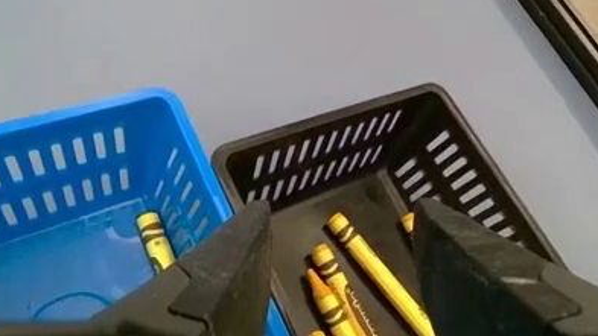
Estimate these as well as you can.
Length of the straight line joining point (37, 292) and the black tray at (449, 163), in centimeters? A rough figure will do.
Looks like 17 centimeters.

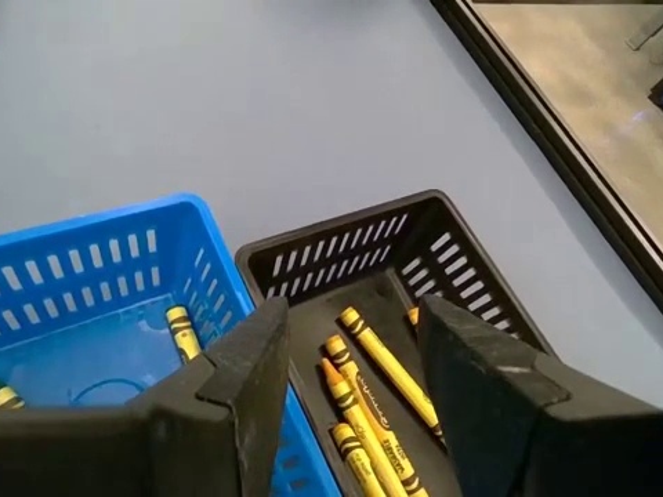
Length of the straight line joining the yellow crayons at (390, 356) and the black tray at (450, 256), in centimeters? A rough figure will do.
Looks like 6 centimeters.

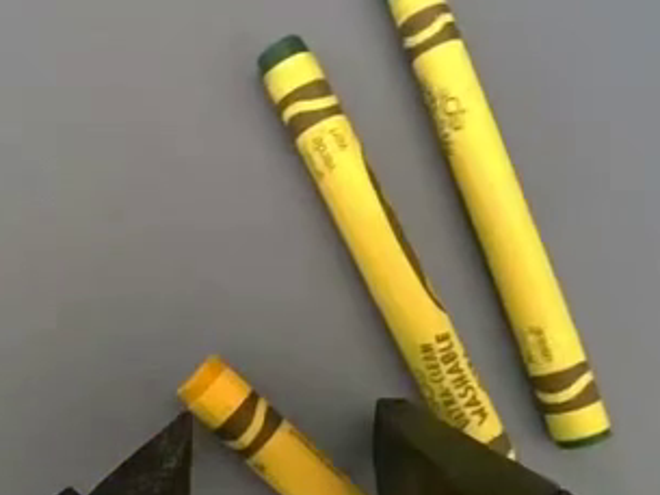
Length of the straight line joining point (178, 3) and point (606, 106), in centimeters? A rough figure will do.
Looks like 7 centimeters.

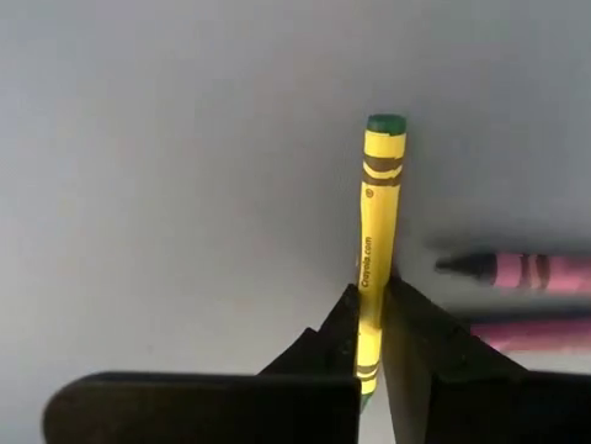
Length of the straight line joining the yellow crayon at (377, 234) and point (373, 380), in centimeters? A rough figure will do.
Looks like 3 centimeters.

